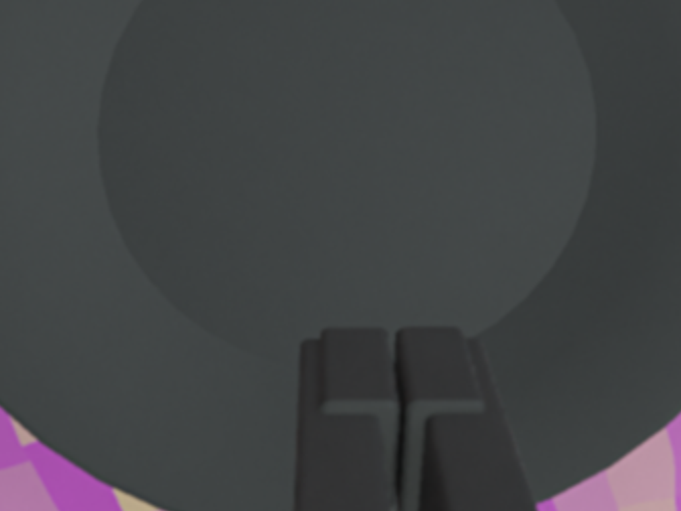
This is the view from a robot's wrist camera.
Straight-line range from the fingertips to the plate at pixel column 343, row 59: 9.5 cm.
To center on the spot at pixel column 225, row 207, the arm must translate left.
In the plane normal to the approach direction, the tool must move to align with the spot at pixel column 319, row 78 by 1.0 cm left and 2.1 cm up.
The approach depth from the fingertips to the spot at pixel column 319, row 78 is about 9.2 cm.
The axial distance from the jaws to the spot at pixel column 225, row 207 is 9.1 cm.
